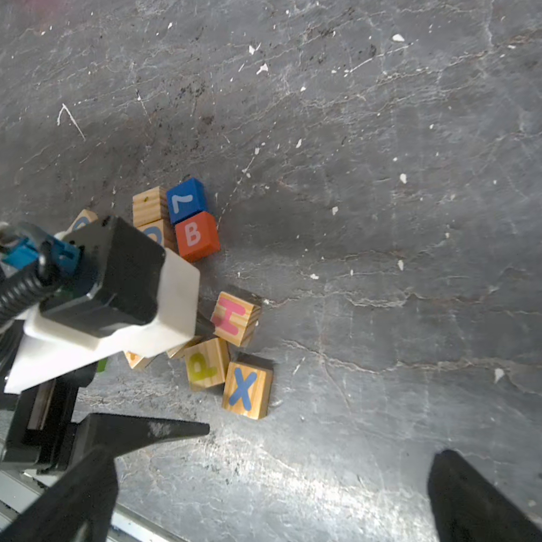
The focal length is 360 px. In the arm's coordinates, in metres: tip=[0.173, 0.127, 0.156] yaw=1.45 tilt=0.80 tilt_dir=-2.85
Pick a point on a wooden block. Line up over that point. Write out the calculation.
Wooden block: at (205, 357)
Spot straight below the gripper: (367, 403)
Offset right in the image: about -0.113 m
Offset up in the image: about 0.026 m
Image right, in the arm's axes = (cos(yaw), sin(yaw)) = (cos(1.45), sin(1.45)) = (0.121, 0.993)
Image up, in the arm's axes = (-sin(yaw), cos(yaw)) = (-0.993, 0.121)
Move = offset right * image right + offset up * image up = -0.113 * (0.121, 0.993) + 0.026 * (-0.993, 0.121) = (-0.039, -0.109) m
Target = tip + move = (0.173, 0.127) + (-0.039, -0.109) = (0.134, 0.018) m
Length of the move = sqrt((-0.039)^2 + (-0.109)^2) = 0.116 m
Lined up to begin with (within 0.02 m)? 0.116 >= 0.02, so no
